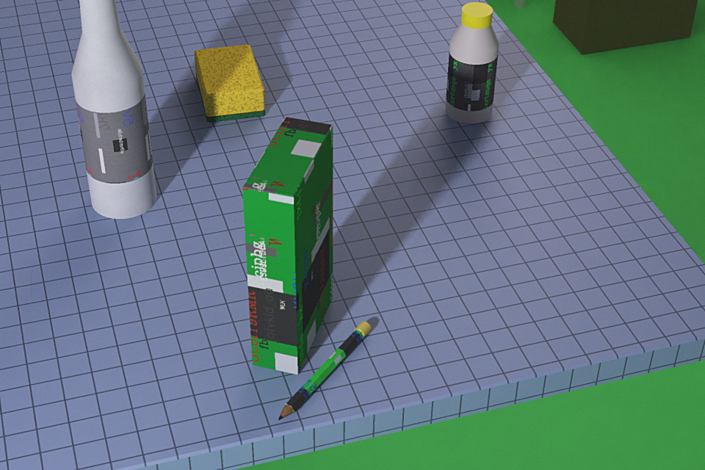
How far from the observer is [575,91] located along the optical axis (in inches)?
106.48

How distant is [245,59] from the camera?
126.1cm

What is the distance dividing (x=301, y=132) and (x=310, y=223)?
0.224ft

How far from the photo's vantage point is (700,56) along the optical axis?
2.83m

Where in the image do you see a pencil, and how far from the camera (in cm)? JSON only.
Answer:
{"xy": [325, 369], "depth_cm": 94.6}

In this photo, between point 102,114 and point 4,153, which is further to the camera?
point 4,153

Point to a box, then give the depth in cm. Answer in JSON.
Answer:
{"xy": [289, 243], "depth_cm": 87.0}

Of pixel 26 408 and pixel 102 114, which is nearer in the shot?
pixel 26 408

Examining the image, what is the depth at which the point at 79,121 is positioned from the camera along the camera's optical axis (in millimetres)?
1057

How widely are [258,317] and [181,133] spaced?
34.6 cm

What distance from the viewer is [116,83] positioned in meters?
1.02

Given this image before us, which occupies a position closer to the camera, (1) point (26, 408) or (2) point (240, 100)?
(1) point (26, 408)

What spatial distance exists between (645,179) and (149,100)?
1436mm

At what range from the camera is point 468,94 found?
1.21m

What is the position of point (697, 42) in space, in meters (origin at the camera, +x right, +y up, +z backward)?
(0.818, 0.456, -2.878)

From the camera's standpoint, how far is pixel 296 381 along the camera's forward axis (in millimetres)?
949

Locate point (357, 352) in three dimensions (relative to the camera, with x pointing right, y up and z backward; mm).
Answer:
(4, -95, -974)

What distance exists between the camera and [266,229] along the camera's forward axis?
2.850ft

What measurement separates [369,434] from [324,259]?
0.466 feet
